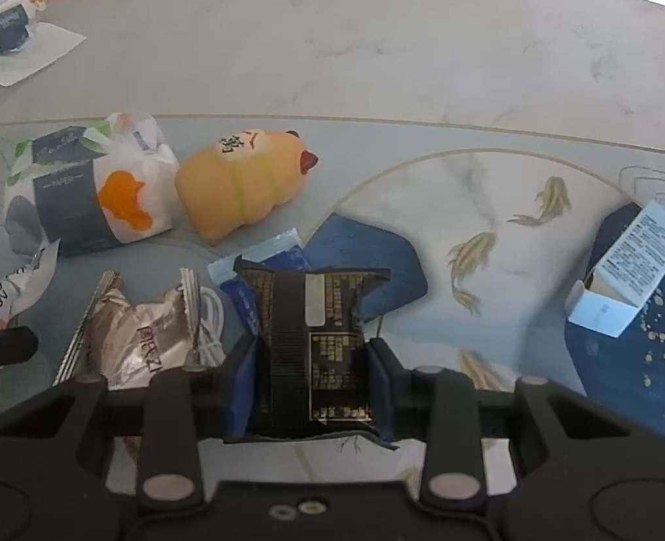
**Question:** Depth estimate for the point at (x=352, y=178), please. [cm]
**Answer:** 29.2

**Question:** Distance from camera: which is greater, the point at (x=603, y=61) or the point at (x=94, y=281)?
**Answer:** point at (x=603, y=61)

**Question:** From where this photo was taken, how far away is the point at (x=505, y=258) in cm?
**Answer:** 25.3

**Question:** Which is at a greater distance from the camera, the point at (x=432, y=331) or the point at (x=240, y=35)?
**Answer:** point at (x=240, y=35)

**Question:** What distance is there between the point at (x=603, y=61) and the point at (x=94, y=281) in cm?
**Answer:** 43.9

